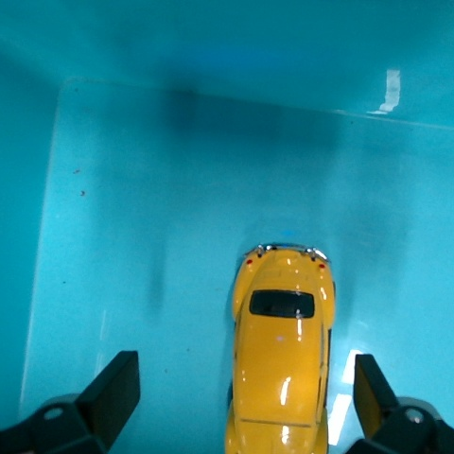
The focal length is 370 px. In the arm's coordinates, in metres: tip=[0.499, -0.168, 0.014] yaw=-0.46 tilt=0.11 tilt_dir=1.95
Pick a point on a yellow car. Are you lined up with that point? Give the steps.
Yellow car: at (283, 309)
Going straight down, the gripper lands at: (249, 361)
Error right in the image ≈ 0.015 m
Error up in the image ≈ 0.025 m
Image right, in the arm's axes = (cos(yaw), sin(yaw)) = (cos(-0.46), sin(-0.46)) = (0.896, -0.444)
Image up, in the arm's axes = (-sin(yaw), cos(yaw)) = (0.444, 0.896)
Move = error right × image right + error up × image up = 0.015 × (0.896, -0.444) + 0.025 × (0.444, 0.896) = (0.025, 0.016) m
Goal = tip + move = (0.499, -0.168) + (0.025, 0.016) = (0.524, -0.152) m
Length of the move = √(0.025² + 0.016²) = 0.030 m
Lined up (within 0.02 m)? 0.030 ≥ 0.02, so no
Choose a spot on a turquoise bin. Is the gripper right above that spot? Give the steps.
Turquoise bin: at (152, 139)
Going straight down, the gripper lands at: (249, 361)
Error right in the image ≈ -0.051 m
Error up in the image ≈ 0.104 m
Image right, in the arm's axes = (cos(yaw), sin(yaw)) = (cos(-0.46), sin(-0.46)) = (0.896, -0.444)
Image up, in the arm's axes = (-sin(yaw), cos(yaw)) = (0.444, 0.896)
Move = error right × image right + error up × image up = -0.051 × (0.896, -0.444) + 0.104 × (0.444, 0.896) = (0.000, 0.116) m
Goal = tip + move = (0.499, -0.168) + (0.000, 0.116) = (0.499, -0.052) m
Length of the move = √(0.000² + 0.116²) = 0.116 m
Lined up (within 0.02 m)? 0.116 ≥ 0.02, so no
